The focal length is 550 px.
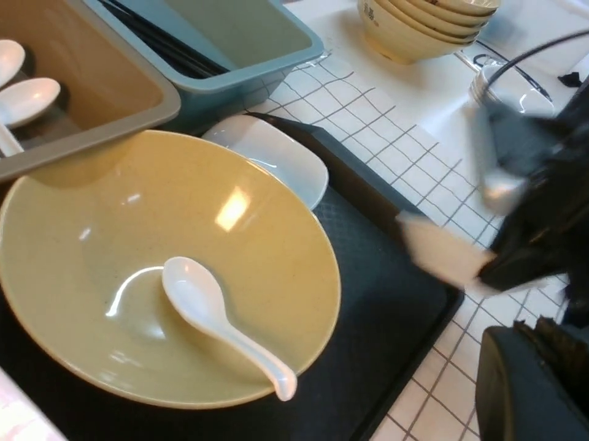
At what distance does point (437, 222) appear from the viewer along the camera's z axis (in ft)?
2.121

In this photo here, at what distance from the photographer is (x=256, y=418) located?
0.399m

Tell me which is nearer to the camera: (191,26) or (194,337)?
(194,337)

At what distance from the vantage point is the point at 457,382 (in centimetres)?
49.3

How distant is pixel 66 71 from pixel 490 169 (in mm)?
394

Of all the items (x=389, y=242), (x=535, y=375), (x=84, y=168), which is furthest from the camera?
(x=389, y=242)

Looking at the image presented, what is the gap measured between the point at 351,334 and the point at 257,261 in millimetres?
113

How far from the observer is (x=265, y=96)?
64.8 centimetres

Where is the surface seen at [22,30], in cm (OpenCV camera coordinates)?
(-25.1, -17.6, 53.1)

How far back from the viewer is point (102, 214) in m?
0.406

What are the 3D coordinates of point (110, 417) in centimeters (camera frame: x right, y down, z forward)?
(-11.8, 12.7, 36.3)

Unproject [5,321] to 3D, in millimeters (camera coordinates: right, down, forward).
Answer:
(-192, 67, 381)

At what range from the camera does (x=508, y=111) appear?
0.312 meters

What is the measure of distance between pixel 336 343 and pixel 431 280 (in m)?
0.152

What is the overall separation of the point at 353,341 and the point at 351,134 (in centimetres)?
31.0

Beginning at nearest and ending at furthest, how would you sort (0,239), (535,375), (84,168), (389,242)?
(535,375)
(0,239)
(84,168)
(389,242)

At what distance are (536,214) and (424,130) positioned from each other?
45.5 centimetres

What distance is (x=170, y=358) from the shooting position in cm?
38.0

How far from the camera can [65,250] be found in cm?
37.1

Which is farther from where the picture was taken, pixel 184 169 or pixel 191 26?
pixel 191 26

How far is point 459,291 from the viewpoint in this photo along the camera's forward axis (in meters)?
0.564

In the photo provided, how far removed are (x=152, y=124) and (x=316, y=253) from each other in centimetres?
15.6

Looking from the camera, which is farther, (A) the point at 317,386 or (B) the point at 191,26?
(B) the point at 191,26
